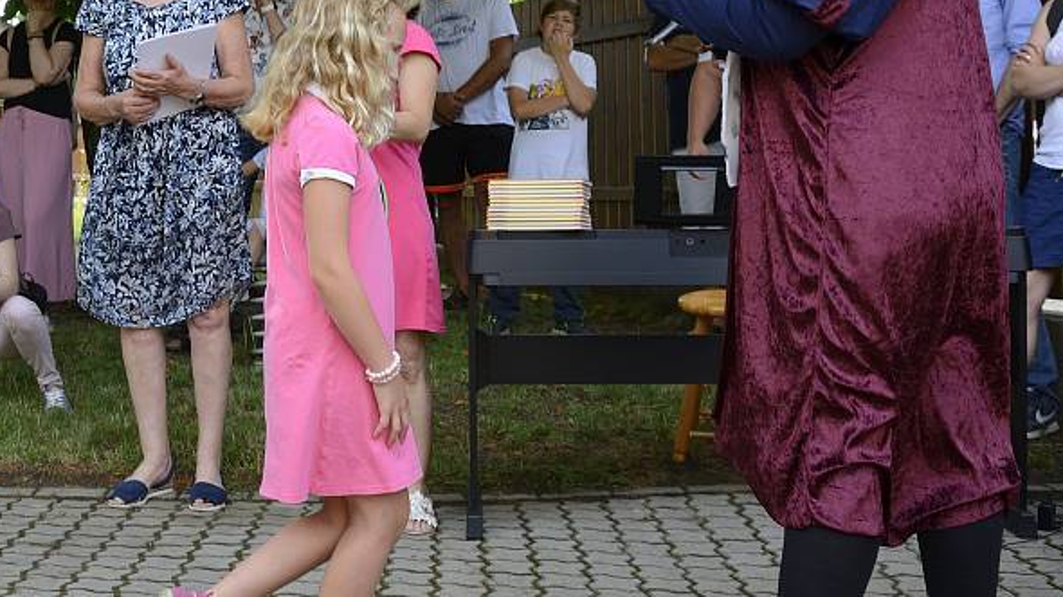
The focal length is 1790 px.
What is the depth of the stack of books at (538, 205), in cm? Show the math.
Edge pixels: (486, 205), (590, 205)
Real size ≈ 33.6 cm
Size in pixels = 590 - 486 = 104 px
Distance = focal length × real size / size in pixels = 1790 × 33.6 / 104 = 578.3 cm
